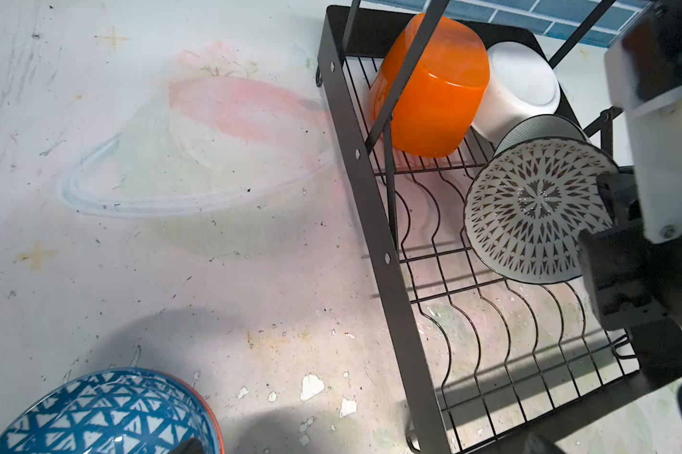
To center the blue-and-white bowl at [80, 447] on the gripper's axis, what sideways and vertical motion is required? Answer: Left 0.173 meters, then down 0.099 meters
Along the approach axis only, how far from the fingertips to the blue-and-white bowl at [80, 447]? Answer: 0.066 meters
